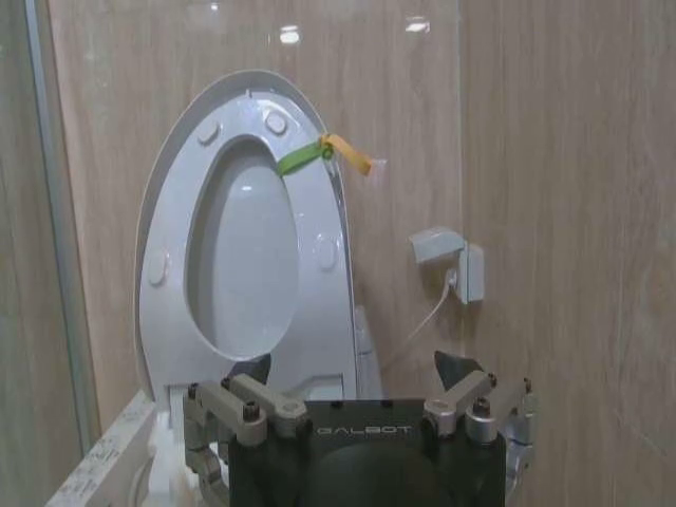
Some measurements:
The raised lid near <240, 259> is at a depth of 64.9 cm.
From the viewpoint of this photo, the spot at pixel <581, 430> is 46.0 cm away.
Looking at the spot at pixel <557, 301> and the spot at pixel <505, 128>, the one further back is the spot at pixel <505, 128>.
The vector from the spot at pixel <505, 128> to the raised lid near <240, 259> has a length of 53.1 cm.
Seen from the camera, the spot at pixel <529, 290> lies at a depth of 57.5 cm.
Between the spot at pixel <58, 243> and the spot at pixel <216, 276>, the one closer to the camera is the spot at pixel <216, 276>.
